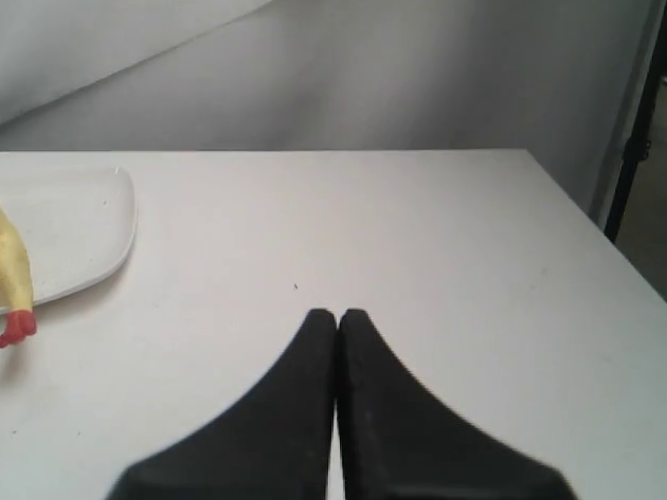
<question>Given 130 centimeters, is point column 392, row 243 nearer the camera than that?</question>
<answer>Yep</answer>
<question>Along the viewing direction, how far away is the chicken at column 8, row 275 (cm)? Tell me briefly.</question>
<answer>In this image, the depth of the chicken at column 8, row 275 is roughly 37.8 centimeters.</answer>
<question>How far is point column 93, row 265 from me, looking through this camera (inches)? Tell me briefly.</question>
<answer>Point column 93, row 265 sits 17.9 inches from the camera.</answer>
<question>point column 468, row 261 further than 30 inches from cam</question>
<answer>Nope</answer>
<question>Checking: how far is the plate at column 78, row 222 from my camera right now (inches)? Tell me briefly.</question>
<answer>Measured from the camera, the plate at column 78, row 222 is 20.2 inches away.</answer>
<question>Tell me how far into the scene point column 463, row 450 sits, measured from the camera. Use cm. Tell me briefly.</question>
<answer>The z-distance from the camera to point column 463, row 450 is 6.3 centimeters.</answer>
